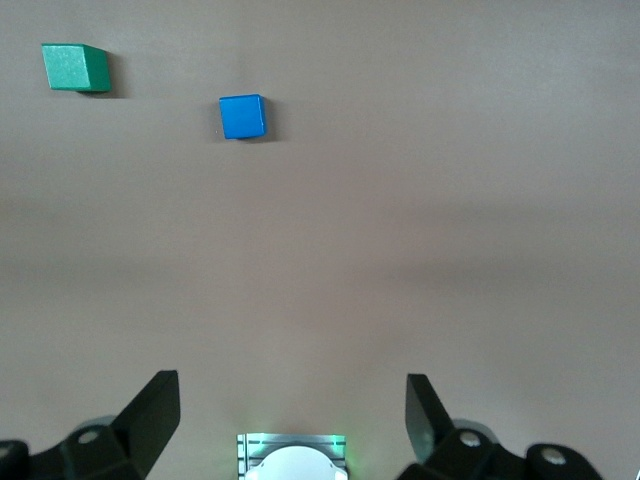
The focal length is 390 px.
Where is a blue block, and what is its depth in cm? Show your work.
Position in the image: (243, 110)
Endpoints: (222, 119), (264, 114)
Size in pixels = sqrt((264 - 222)^2 + (119 - 114)^2) = 42 px
True size: about 5.1 cm
Distance from the camera = focal length * true size / size in pixels = 390 * 5.1 / 42 = 47.4 cm
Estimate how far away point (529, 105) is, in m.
0.517
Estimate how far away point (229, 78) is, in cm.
49.7
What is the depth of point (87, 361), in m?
0.621
